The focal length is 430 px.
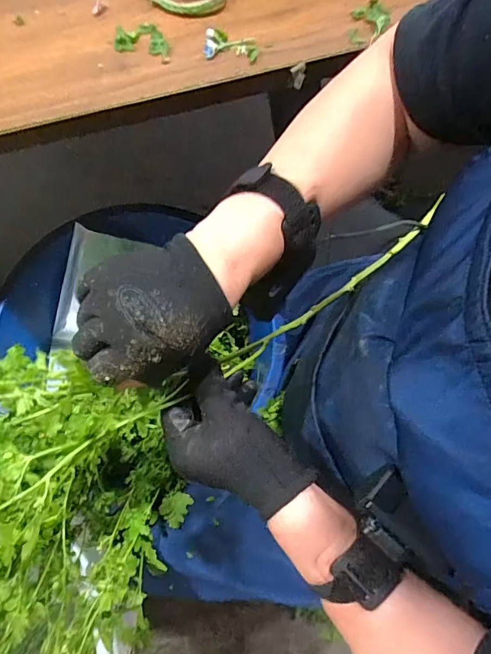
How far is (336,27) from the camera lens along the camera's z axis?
0.54 m

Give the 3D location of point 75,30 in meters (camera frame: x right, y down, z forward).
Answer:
(-0.204, -0.341, 0.515)

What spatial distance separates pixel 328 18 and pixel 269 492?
52.5 cm

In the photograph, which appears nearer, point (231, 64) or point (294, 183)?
point (294, 183)

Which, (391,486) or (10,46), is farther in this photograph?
(10,46)

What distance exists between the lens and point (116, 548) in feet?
1.48

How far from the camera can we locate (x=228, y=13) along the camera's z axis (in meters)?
0.53

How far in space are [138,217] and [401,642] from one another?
675 millimetres

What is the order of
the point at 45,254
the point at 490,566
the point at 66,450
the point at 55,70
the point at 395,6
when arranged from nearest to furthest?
the point at 490,566 < the point at 66,450 < the point at 55,70 < the point at 395,6 < the point at 45,254

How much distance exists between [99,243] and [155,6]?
0.35 m

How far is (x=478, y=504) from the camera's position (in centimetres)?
21.0

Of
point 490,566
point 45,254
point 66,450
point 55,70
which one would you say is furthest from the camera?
point 45,254

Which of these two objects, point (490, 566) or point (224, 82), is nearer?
point (490, 566)

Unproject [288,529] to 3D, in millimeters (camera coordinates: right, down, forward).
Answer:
(28, 145, 295)

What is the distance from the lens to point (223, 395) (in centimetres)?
33.1

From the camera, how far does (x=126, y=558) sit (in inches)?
17.27

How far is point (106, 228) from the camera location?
0.75m

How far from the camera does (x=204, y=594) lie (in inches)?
20.45

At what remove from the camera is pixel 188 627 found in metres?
0.91

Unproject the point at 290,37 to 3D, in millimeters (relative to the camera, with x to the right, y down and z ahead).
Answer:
(41, -315, 523)

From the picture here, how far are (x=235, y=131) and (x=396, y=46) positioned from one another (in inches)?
10.86

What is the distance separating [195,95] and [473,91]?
11.88 inches

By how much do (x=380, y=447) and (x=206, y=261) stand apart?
0.619 feet
